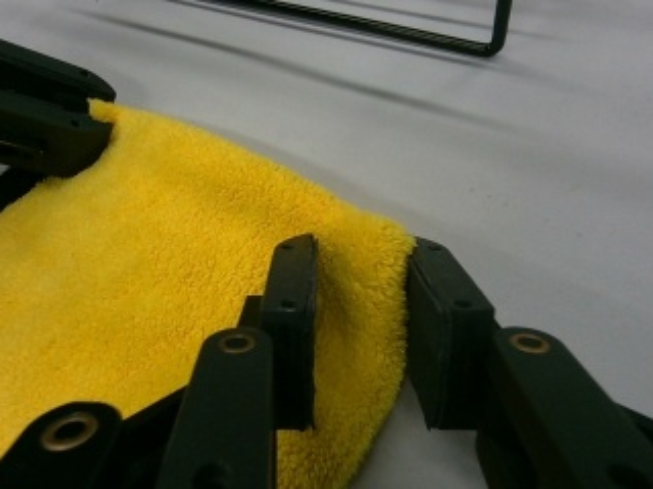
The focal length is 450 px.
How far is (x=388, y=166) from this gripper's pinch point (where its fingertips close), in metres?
0.040

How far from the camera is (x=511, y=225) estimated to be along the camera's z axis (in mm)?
119

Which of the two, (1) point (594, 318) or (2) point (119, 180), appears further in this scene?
(2) point (119, 180)

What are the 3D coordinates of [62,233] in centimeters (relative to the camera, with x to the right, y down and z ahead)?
(-8.1, -0.3, 13.3)

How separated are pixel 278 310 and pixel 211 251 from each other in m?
0.049

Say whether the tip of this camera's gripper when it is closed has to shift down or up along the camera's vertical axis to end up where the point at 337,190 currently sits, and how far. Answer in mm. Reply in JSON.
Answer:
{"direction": "up", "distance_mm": 23}

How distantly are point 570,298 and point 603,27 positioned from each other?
0.095m

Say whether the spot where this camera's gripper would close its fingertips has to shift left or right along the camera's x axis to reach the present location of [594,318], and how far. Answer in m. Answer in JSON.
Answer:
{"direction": "right", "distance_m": 0.056}

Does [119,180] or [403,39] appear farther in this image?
[403,39]

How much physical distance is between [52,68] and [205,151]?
0.072 meters

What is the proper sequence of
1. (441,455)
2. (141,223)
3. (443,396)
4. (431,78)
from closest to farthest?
(443,396)
(441,455)
(141,223)
(431,78)

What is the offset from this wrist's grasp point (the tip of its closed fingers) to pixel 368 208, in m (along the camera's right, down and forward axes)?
(0.005, -0.017, 0.018)

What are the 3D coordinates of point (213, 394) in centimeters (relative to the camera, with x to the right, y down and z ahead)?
(-1.4, 1.9, 5.5)

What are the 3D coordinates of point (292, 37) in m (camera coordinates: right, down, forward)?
(-0.013, -0.082, 0.174)

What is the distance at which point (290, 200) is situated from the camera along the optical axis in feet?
0.348

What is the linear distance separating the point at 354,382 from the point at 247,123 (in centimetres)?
10.5

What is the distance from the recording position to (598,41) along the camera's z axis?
0.460 feet

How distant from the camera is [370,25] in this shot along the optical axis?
0.541 ft

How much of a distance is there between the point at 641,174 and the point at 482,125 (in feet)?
0.143

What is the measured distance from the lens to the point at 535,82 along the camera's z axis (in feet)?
0.453

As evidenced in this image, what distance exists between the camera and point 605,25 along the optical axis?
0.468ft

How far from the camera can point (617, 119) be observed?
0.415ft

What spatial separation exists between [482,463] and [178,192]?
0.102 meters

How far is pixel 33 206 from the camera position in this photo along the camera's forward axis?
14.4 cm

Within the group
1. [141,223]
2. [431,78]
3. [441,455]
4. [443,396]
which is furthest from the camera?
[431,78]

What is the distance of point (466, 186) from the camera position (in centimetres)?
12.7
